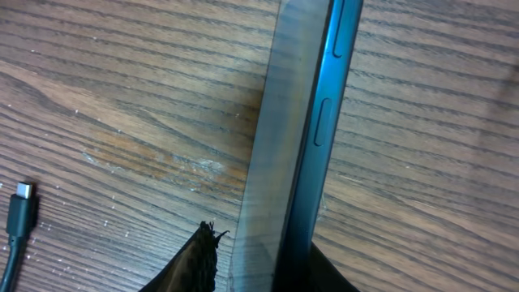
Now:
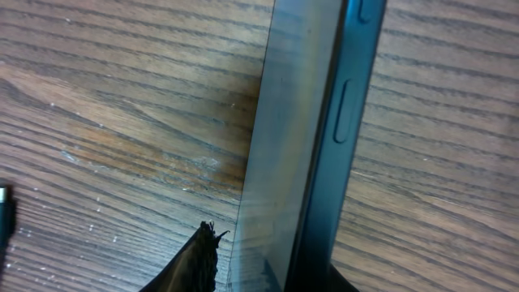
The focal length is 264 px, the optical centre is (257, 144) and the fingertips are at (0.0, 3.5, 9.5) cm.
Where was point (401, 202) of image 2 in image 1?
[386, 205]
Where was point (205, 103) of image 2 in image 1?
[213, 113]
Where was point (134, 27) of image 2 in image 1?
[152, 45]
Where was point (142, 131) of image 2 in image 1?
[155, 137]
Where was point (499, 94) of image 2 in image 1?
[472, 110]
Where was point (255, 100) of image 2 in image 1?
[257, 111]
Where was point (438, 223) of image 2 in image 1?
[419, 224]
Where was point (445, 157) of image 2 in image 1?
[425, 165]
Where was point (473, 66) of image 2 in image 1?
[449, 86]
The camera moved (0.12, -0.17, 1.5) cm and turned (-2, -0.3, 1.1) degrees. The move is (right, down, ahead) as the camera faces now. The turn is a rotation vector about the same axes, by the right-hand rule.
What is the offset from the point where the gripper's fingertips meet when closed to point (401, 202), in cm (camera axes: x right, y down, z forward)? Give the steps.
Same point in image 1: (386, 205)
Lens distortion: small
With the camera's turn undone = (386, 205) rotated by (2, 0.3, -1.1) degrees = (388, 193)
Shift in x = 388 − 401 = -13 px
Pixels from centre = 388 − 257 = 131 px
Depth = (focal length × move right − pixels from centre × move ahead) / shift = (264 × 0.12 − 131 × 1.5) / (-13) = (31.68 − 196.5) / (-13) = -164.82 / (-13) = 12.7 cm
Right of the camera = (x − centre x) × depth / focal length = (401 − 257) × 12.7 / 264 = 6.9 cm
Down from the camera = (y − centre y) × depth / focal length = (202 − 144) × 12.7 / 264 = 2.8 cm
Offset = (right, down, depth) − fingertips = (6.9, 2.8, 12.7) − (0.0, 3.5, 9.5) = (6.9, -0.7, 3.2) cm
Between the fingers? no
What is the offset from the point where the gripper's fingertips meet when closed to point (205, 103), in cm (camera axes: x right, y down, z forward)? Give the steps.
Same point in image 1: (213, 113)
Lens distortion: small
With the camera's turn undone = (213, 113) rotated by (2, 0.3, -1.1) degrees = (214, 104)
Shift in x = 214 − 205 = 9 px, too small to triangulate
Depth ≈ 12.0 cm
Right of the camera = (x − centre x) × depth / focal length = (205 − 257) × 12.0 / 264 = -2.4 cm
Down from the camera = (y − centre y) × depth / focal length = (103 − 144) × 12.0 / 264 = -1.9 cm
Offset = (right, down, depth) − fingertips = (-2.4, -1.9, 12.0) − (0.0, 3.5, 9.5) = (-2.4, -5.4, 2.5) cm
Between the fingers? no
